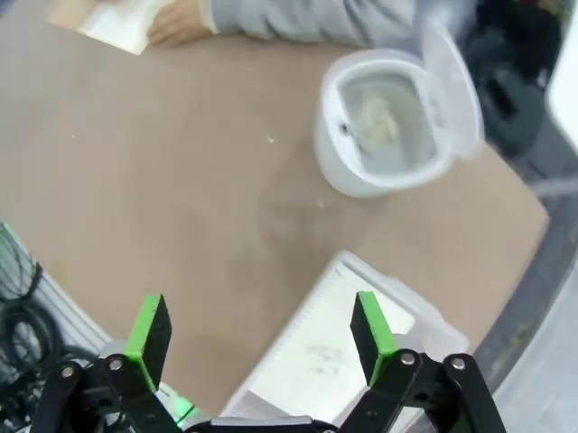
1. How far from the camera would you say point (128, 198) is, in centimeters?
It's 43.9 cm away.
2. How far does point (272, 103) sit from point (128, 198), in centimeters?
Looks like 24.8 cm.
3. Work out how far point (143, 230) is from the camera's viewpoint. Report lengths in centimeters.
Its depth is about 44.0 cm.
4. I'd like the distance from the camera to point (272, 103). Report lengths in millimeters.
Around 440 mm.
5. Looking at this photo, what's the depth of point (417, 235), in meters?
About 0.443 m from the camera.
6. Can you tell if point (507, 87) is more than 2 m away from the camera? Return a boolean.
false
